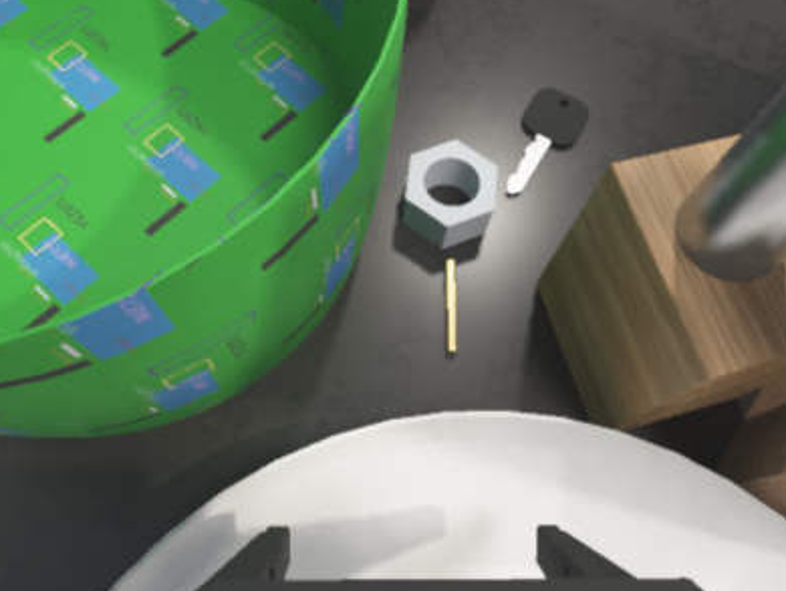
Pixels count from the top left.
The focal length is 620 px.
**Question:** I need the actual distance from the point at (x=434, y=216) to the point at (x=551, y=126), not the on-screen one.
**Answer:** Approx. 7.4 cm.

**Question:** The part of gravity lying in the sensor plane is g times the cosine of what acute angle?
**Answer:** Approx. 66 deg.

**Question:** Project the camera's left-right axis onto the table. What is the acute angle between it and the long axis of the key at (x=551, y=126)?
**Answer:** Approx. 60 deg.

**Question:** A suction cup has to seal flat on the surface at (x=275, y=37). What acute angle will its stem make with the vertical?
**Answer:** Approx. 0 deg.

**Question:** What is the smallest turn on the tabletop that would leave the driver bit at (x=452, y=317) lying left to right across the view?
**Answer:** Approx. 89 deg.

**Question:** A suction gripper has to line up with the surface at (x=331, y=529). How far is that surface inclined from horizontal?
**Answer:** Approx. 22 deg.

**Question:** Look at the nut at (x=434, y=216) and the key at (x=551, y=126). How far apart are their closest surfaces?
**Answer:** Approx. 0.7 cm.

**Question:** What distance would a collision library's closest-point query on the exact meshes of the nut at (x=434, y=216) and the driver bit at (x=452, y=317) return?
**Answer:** Approx. 0.6 cm.

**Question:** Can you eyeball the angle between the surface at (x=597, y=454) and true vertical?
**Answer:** Approx. 52 deg.

